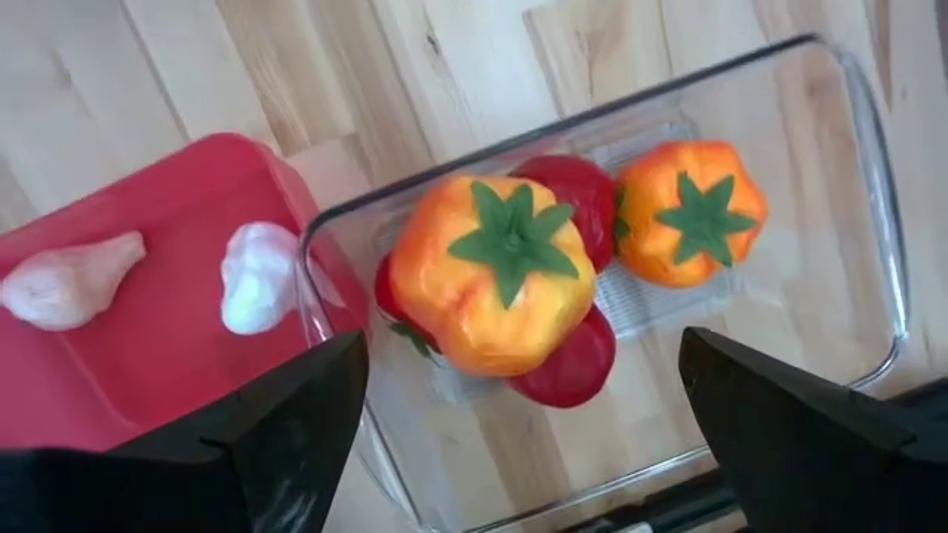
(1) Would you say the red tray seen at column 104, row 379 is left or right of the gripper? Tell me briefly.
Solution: The red tray? left.
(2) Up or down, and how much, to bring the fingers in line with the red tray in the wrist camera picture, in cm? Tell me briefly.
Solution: Around 10.5 centimetres down, I think.
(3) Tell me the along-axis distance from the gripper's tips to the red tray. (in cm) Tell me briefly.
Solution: Approximately 14.7 centimetres.
